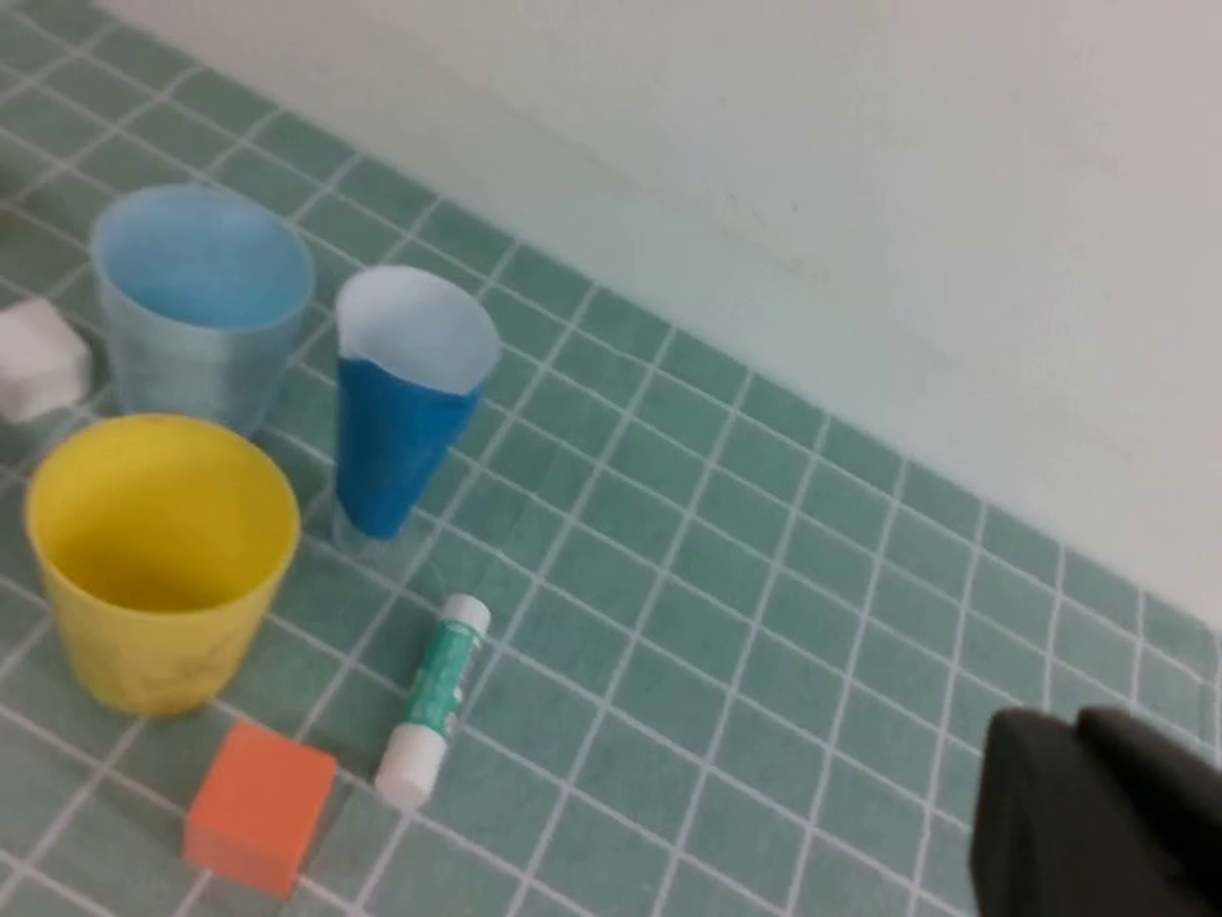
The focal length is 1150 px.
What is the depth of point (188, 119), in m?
0.597
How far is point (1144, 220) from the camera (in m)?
0.522
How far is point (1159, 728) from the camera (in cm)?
57.8
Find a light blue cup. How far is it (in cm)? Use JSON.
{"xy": [205, 277], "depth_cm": 47.7}
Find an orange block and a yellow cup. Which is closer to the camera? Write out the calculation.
Orange block: pixel (252, 820), depth ≈ 35.7 cm
Yellow cup: pixel (163, 524), depth ≈ 42.0 cm
Compare the depths: 35.7 < 42.0
Closer to the camera: orange block
